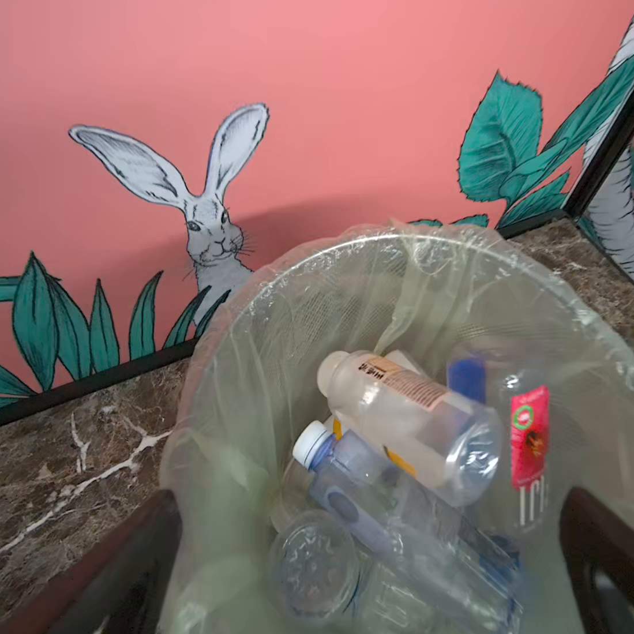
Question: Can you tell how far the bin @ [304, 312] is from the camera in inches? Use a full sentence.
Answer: The camera depth at the bin @ [304, 312] is 11.0 in.

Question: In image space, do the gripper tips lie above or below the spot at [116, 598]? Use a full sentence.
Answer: In the image, the gripper tips are above the spot at [116, 598].

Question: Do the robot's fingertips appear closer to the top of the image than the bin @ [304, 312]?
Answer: No.

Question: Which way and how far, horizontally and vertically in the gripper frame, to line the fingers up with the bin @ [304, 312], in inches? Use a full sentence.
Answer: The alignment correction needed for the bin @ [304, 312] in the end effector's frame is 1.6 in left and 2.1 in down.

